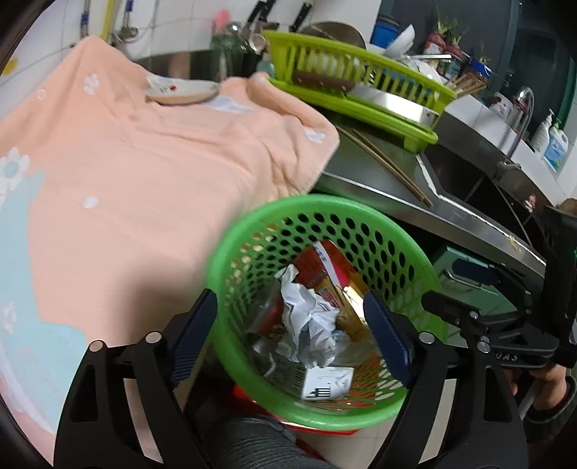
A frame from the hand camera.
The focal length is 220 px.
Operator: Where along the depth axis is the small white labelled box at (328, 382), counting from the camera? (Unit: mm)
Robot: 199 millimetres
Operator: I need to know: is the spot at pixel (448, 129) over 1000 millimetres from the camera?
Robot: nope
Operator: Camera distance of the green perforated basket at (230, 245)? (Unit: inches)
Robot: 8.6 inches
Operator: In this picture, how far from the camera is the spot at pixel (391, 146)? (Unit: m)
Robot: 0.416 metres
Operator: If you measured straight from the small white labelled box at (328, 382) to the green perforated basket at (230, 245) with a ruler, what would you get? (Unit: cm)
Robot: 18.2 centimetres
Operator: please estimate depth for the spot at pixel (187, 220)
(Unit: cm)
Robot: 18.1 centimetres
